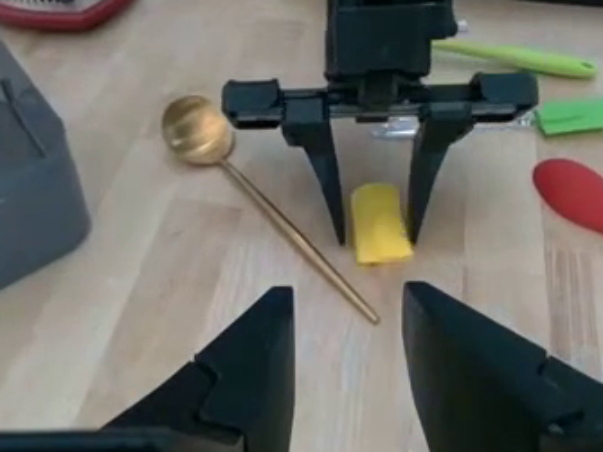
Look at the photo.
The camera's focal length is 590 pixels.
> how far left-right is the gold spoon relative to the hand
7.4 centimetres to the left.
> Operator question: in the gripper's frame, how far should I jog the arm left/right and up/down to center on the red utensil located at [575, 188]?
17.0 centimetres to the right, 6.1 centimetres down.
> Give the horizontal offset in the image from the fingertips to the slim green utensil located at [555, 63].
19.1 centimetres to the right.
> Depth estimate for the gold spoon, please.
39.2 centimetres.
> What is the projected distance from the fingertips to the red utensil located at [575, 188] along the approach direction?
25.3 centimetres.
